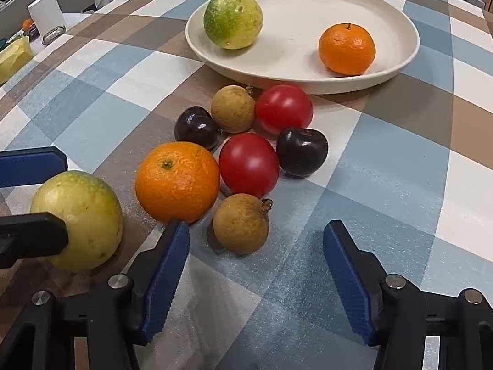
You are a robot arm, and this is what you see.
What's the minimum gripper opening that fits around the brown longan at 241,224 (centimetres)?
about 2.6 cm
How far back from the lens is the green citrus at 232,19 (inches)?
about 7.9 in
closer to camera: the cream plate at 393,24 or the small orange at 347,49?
the small orange
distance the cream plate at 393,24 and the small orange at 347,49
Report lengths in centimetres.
about 10.2 cm
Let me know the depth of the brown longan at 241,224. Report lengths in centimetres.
about 11.7 cm
